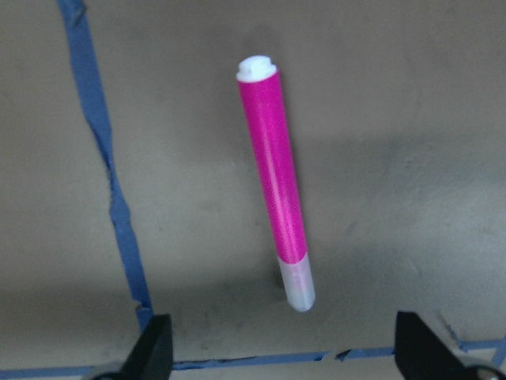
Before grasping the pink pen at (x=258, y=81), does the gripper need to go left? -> Yes
